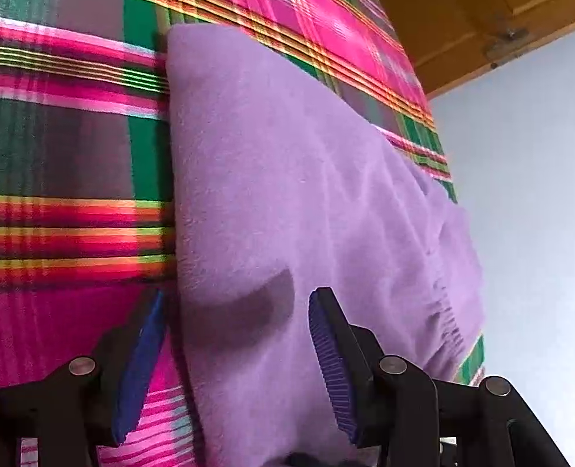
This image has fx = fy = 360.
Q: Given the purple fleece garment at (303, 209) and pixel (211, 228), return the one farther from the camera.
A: the purple fleece garment at (303, 209)
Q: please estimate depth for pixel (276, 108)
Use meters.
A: 0.143 m
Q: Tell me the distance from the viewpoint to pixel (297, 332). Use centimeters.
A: 14.5 cm
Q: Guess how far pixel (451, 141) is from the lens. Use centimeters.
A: 128.5 cm
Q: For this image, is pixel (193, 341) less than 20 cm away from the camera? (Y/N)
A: Y
